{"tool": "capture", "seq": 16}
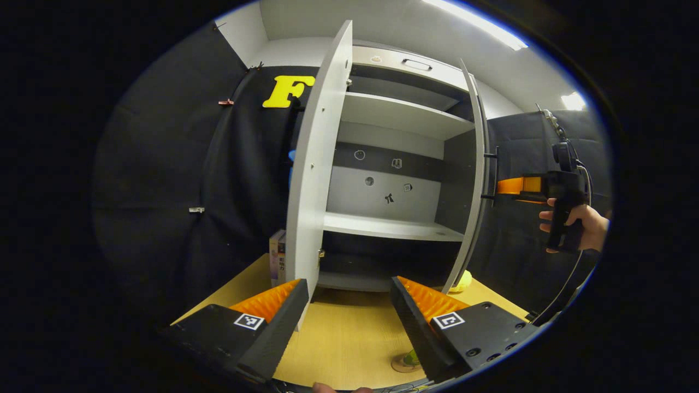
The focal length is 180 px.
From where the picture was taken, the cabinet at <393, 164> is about 0.723 m away.
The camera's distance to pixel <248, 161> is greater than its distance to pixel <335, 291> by 0.238 m.
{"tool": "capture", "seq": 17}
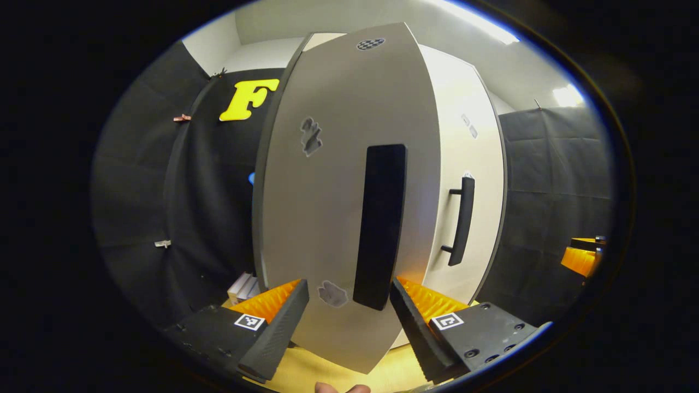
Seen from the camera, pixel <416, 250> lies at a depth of 0.123 m.
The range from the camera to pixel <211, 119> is 0.621 m.
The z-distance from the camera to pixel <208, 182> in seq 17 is 0.634 m.
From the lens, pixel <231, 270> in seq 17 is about 0.665 m away.
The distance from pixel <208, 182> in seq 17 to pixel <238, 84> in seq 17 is 0.694 m.
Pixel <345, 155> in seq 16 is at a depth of 0.720 m.
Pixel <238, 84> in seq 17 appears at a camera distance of 0.668 m.
